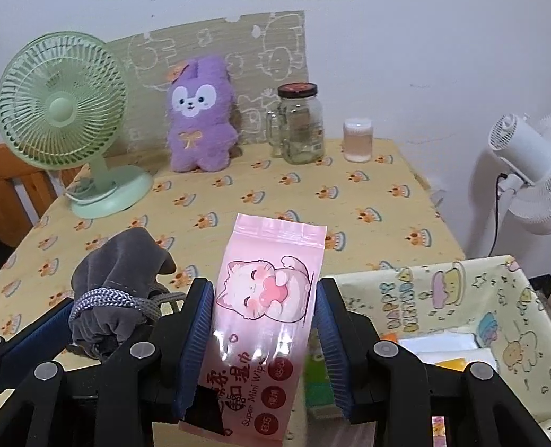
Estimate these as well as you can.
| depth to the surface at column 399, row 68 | 0.60 m |
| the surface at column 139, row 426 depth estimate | 0.05 m |
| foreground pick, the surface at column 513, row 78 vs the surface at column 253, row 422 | The surface at column 253, row 422 |
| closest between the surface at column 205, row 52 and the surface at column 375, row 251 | The surface at column 375, row 251 |
